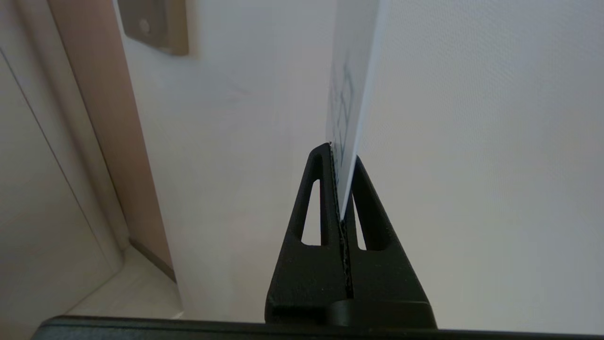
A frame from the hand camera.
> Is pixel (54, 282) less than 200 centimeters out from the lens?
Yes.
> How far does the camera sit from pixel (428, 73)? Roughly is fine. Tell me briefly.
Seen from the camera, pixel (428, 73) lies at a depth of 20 centimeters.
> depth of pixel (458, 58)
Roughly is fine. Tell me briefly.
From the lens, pixel (458, 58) is about 18 centimeters away.
